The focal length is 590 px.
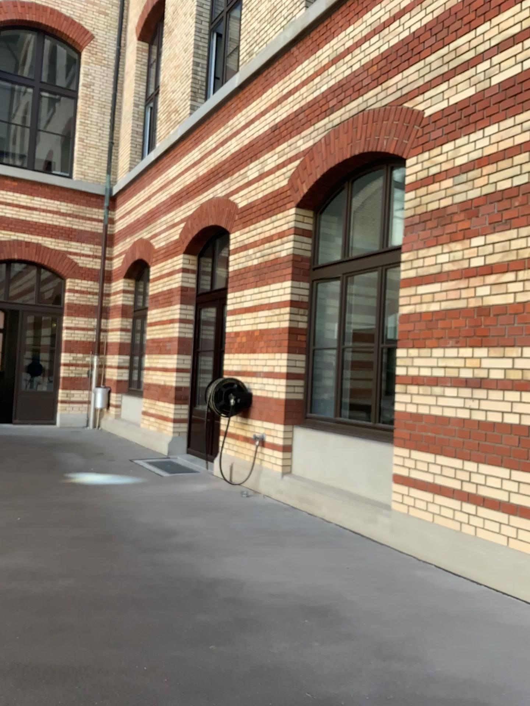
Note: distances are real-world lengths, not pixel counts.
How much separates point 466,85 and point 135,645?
426 cm

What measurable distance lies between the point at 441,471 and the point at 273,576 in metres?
1.43

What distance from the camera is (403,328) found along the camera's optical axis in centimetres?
480

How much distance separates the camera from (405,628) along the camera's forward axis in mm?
3178

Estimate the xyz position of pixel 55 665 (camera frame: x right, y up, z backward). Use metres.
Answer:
(-0.97, -1.45, -2.74)

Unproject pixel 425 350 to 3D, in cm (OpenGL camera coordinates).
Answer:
(122, 1, -457)

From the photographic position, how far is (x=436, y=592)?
145 inches

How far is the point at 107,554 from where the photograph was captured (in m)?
4.23

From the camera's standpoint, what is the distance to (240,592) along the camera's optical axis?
143 inches

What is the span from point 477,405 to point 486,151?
5.81 ft

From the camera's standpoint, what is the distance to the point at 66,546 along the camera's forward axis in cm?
436

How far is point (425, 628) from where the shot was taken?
3182mm

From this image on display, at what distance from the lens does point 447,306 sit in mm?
4387

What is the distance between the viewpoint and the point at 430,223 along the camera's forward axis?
4590 mm

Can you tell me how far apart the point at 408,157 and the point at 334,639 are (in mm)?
3668

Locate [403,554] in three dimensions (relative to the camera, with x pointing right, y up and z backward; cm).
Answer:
(103, -154, -448)
